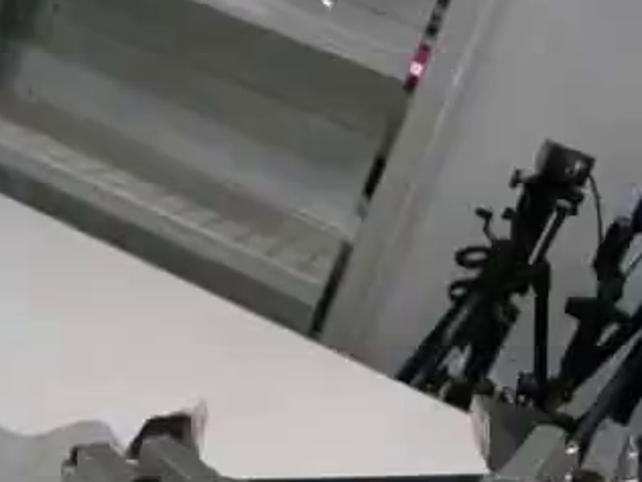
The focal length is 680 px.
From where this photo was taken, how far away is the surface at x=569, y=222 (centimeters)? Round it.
144 centimeters.

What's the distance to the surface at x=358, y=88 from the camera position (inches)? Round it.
53 inches.

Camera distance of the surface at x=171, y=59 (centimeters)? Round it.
144 centimeters.

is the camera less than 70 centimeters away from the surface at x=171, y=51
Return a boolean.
False

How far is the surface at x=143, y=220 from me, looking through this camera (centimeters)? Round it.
108 centimeters.

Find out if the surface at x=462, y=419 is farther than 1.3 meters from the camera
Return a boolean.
False

